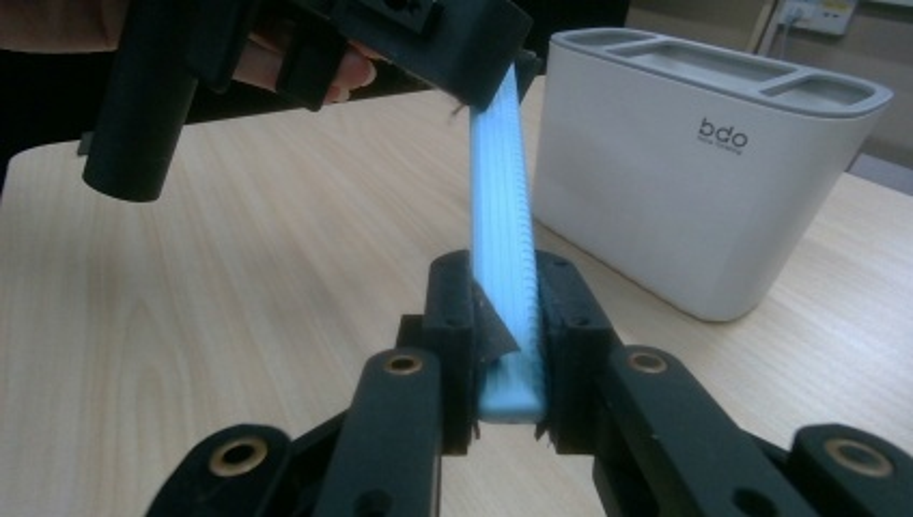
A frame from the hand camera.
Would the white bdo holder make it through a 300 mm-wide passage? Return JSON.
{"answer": true}
